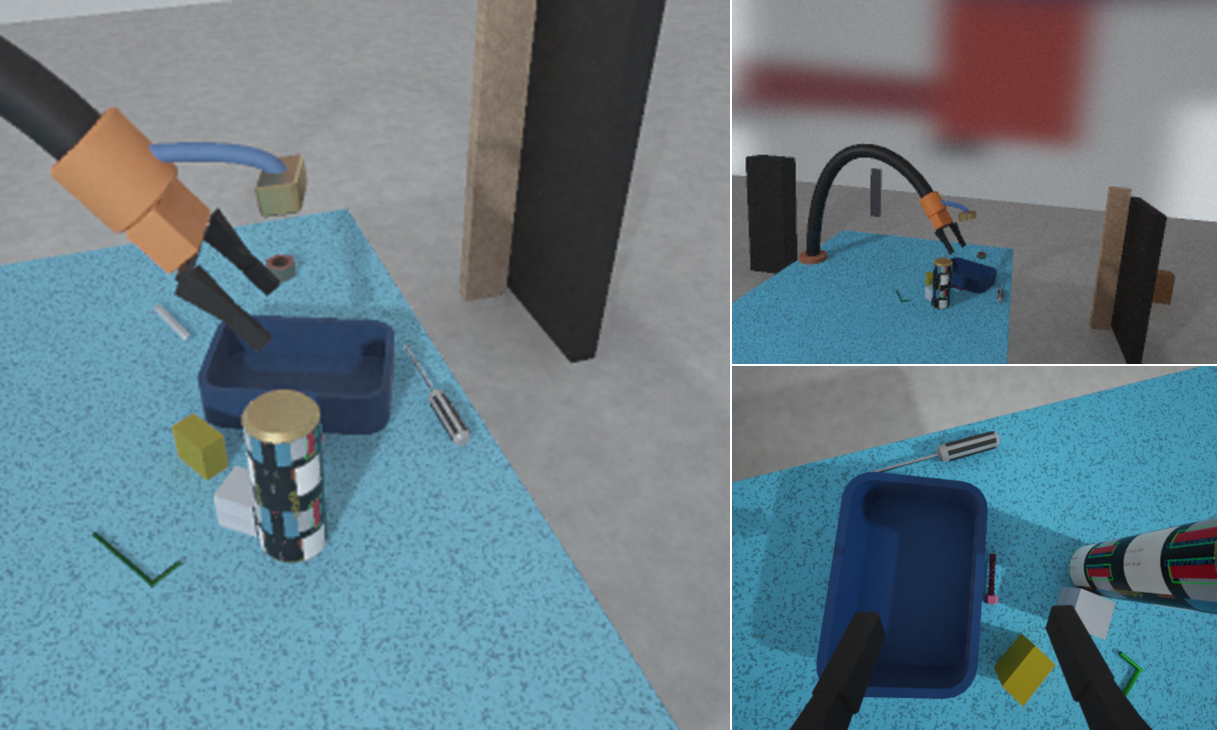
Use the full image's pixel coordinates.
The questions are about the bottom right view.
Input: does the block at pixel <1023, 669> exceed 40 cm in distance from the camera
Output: Nope.
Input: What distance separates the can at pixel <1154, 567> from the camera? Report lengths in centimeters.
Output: Approximately 12.6 cm.
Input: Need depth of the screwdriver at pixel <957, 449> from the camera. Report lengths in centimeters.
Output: Approximately 21.1 cm.
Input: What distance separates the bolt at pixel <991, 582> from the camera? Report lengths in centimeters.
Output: Approximately 20.7 cm.
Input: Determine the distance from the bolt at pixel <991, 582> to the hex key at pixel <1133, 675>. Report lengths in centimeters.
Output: Approximately 17.5 cm.
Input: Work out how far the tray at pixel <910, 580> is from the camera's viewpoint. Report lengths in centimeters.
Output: Approximately 20.5 cm.
